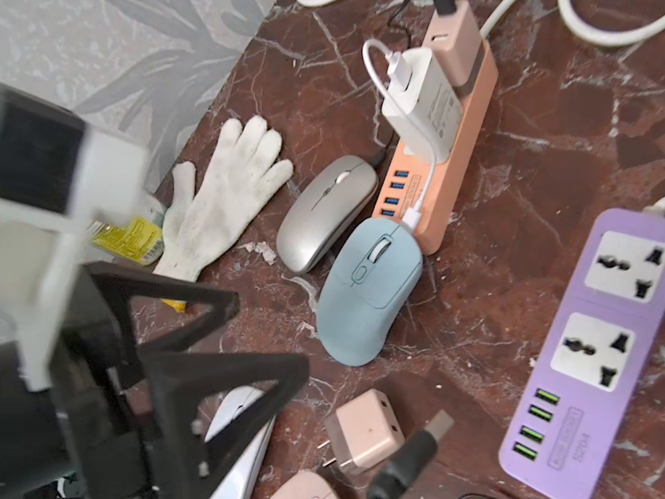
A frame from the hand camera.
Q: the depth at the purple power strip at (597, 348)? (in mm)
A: 251 millimeters.
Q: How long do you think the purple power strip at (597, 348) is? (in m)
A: I'd say 0.159 meters.
